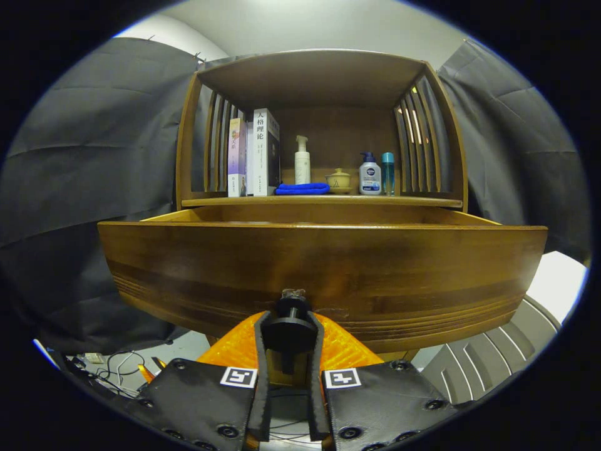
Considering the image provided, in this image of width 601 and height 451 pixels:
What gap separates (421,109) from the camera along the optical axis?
0.37 m

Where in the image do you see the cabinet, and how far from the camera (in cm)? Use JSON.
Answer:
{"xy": [322, 125], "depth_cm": 62.8}

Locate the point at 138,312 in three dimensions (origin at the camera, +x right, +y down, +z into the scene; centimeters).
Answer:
(-80.0, 48.3, 67.9)

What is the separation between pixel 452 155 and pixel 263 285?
38.3cm

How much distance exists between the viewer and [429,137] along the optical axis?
35.7 cm

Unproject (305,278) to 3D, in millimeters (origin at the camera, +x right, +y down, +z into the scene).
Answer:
(4, 47, 156)

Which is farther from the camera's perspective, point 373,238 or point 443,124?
point 443,124

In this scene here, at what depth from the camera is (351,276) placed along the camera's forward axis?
6.04 inches

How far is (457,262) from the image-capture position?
0.460 feet

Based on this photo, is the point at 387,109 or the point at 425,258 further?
the point at 387,109

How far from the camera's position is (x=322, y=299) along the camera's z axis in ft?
0.52

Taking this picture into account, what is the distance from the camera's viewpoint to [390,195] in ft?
1.81

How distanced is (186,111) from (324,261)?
1.472 feet

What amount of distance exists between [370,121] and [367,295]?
67.9cm

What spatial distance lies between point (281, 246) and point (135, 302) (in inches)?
8.77

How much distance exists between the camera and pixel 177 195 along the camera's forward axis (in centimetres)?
36.3

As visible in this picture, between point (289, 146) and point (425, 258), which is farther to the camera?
point (289, 146)

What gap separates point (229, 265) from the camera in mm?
155
